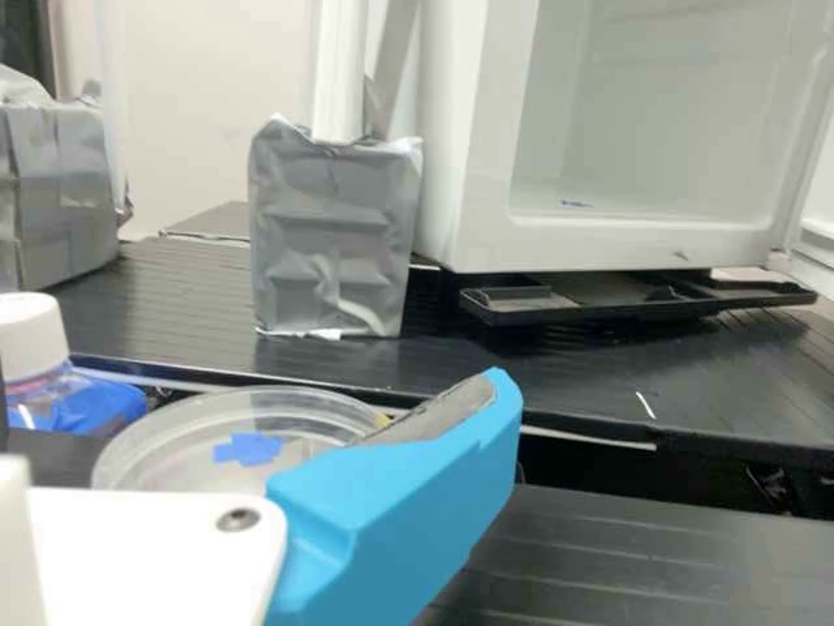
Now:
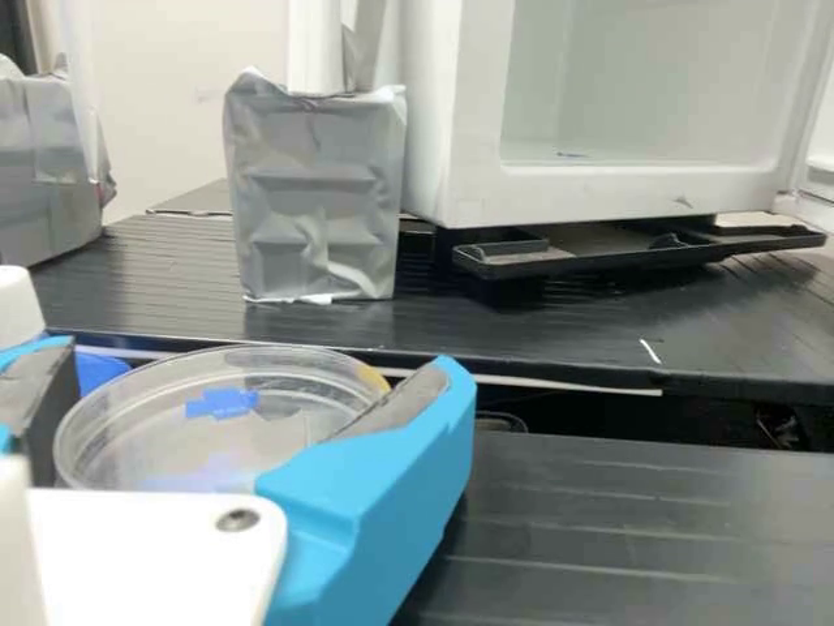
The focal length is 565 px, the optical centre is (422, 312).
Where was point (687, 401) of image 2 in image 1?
[678, 456]
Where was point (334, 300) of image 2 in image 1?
[342, 336]
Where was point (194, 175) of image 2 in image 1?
[203, 194]
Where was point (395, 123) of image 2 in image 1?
[411, 173]
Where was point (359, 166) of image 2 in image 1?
[374, 211]
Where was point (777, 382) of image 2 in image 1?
[766, 443]
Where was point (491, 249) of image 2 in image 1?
[496, 294]
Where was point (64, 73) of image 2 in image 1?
[92, 100]
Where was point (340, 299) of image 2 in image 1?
[349, 335]
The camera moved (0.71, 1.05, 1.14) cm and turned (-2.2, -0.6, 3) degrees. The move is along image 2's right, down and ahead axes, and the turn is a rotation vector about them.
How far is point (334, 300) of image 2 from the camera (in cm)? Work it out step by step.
In image 1: (342, 336)
Lens distortion: small
Corrected for the turn = (342, 336) rotated by (2.2, 0.6, -3) degrees = (349, 318)
Parallax in y = 318 - 300 = 18 px
Pixels from centre = 318 - 312 = 6 px
Depth = (focal length * move down - pixels from centre * move ahead) / parallax = (565 * 1.05 - 6 * 1.14) / 18 = (593.25 - 6.84) / 18 = 586.41 / 18 = 32.6 cm
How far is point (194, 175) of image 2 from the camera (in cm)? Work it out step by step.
In image 1: (203, 194)
Lens distortion: small
Corrected for the turn = (203, 194) rotated by (2.2, 0.6, -3) degrees = (202, 183)
Parallax in x = 202 - 194 = 8 px, too small to triangulate
Estimated depth ~ 101.6 cm
